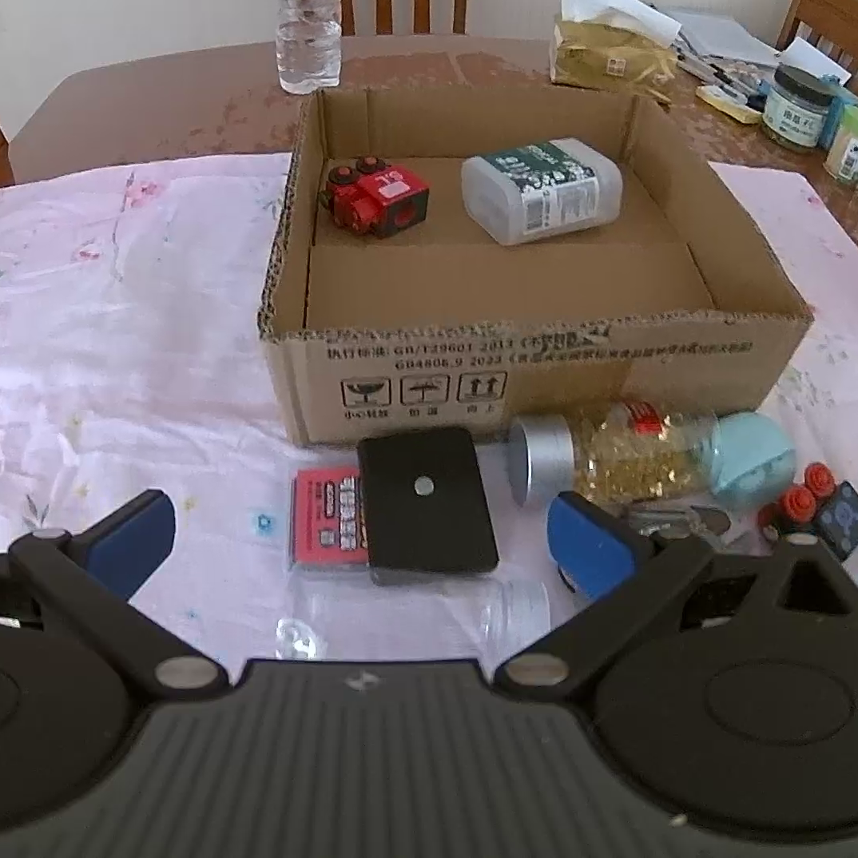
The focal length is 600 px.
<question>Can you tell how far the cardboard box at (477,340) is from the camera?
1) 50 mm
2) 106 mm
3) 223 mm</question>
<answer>3)</answer>
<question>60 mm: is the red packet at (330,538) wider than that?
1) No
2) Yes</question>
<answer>1)</answer>
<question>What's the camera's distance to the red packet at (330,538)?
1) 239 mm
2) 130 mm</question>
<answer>1)</answer>
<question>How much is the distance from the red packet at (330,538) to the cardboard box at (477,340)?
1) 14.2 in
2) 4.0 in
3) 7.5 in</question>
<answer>2)</answer>
